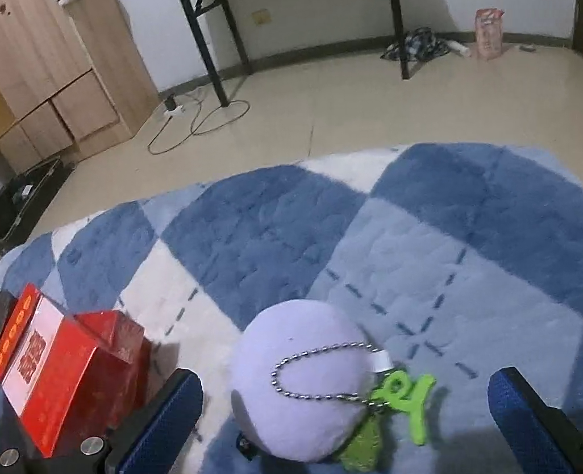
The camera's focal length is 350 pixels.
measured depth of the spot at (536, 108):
43.8 in.
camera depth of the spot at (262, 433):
5.6 in.
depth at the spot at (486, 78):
52.1 in.
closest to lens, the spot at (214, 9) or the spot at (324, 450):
The spot at (324, 450).
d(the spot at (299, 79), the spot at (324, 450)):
70.7 in.
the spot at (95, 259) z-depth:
13.4 in.
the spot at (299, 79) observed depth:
66.6 in.
